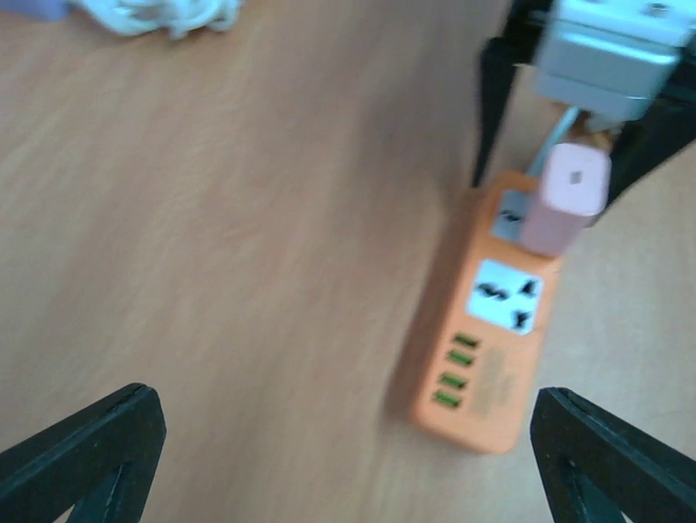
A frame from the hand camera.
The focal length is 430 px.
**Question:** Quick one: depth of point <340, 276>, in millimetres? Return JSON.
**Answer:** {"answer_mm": 267}

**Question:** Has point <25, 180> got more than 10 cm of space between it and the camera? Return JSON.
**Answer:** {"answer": true}

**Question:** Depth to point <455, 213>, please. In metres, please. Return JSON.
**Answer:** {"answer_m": 0.284}

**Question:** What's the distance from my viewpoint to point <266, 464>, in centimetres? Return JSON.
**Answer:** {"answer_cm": 22.5}

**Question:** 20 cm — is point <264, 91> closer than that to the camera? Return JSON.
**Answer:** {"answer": false}

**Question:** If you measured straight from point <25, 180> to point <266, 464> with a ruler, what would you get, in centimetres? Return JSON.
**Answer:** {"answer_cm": 25.1}

